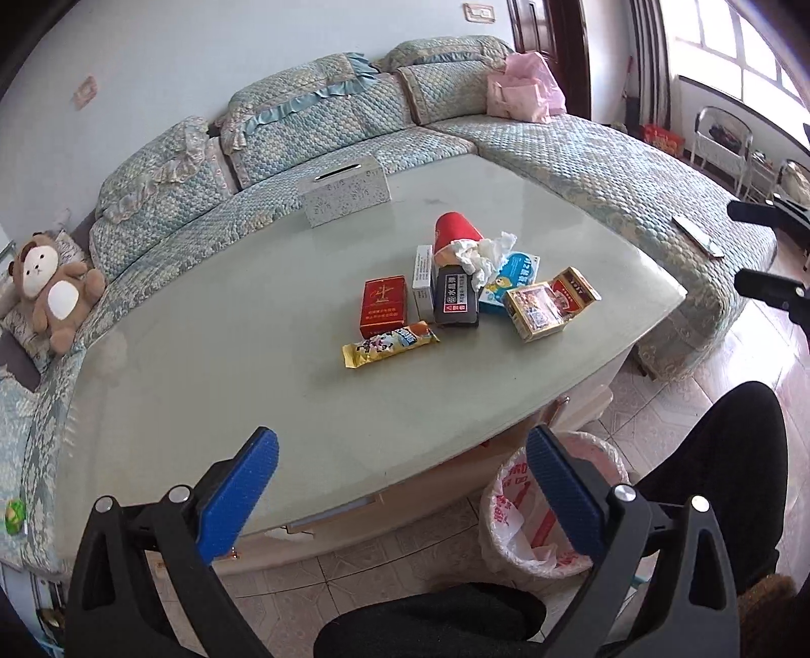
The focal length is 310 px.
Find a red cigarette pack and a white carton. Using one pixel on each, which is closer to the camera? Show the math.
Red cigarette pack: pixel (383, 312), depth ≈ 38.6 cm
White carton: pixel (355, 186), depth ≈ 58.6 cm
Compare the depths: 38.6 < 58.6
Closer to the camera: red cigarette pack
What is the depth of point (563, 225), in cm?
47.1
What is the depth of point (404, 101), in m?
1.213
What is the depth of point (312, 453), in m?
0.312
